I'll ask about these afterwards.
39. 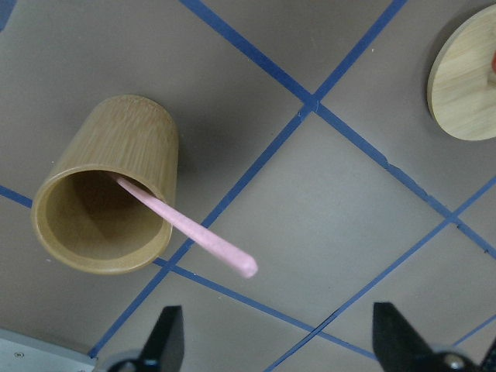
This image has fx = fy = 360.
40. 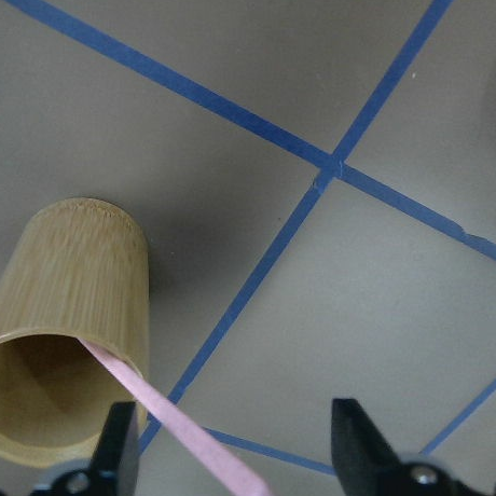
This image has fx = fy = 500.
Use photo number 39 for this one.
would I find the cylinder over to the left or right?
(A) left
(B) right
(A) left
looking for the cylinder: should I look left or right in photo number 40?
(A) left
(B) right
(A) left
